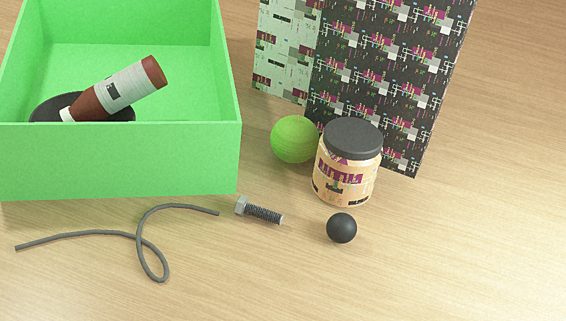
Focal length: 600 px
Question: How much distance separates the camera from the jar at <347, 162> in cm? Digits only.
Answer: 77.6

Question: How much distance separates the camera from the spot at <51, 44> in cm? Digits only.
Answer: 105.9

Question: How much distance separates the camera from the ball at <341, 228> in cm? Digits only.
Answer: 75.2

Question: How much distance separates the camera from the bottle at <117, 91> in cm? Digits only.
Answer: 83.8

Question: How much distance separates the camera from the spot at <175, 297> in cm? Digits only.
Answer: 68.4

